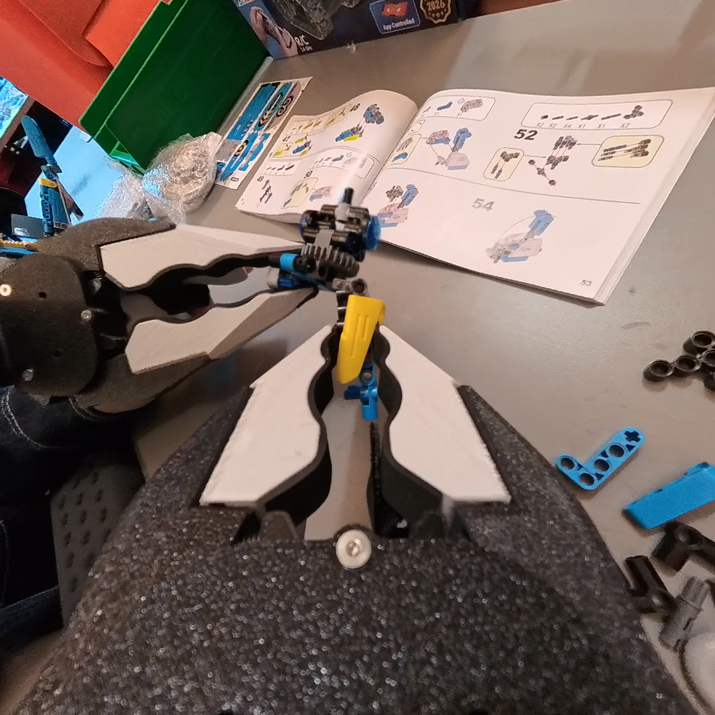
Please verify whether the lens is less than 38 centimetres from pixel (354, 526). Yes
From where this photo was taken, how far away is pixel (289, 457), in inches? Roughly 2.8 inches
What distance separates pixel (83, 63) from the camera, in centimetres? Roughly 49.1 centimetres
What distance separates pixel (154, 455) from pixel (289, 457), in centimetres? Roughly 27.5 centimetres
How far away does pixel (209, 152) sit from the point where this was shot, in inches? Roughly 14.2 inches
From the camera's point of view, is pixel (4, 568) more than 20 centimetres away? Yes
